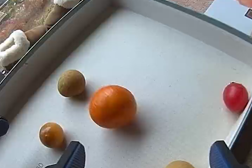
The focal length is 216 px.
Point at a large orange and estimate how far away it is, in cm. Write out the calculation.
Position in the image: (112, 107)
Opposite edges: (88, 107), (136, 107)
Span in the image = 136 - 88 = 48 px
Real span ≈ 3.8 cm
Distance = focal length · real span / span in the image = 216 · 3.8 / 48 = 17.1 cm
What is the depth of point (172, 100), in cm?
19.2
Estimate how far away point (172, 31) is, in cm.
23.2
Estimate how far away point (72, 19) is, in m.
0.227
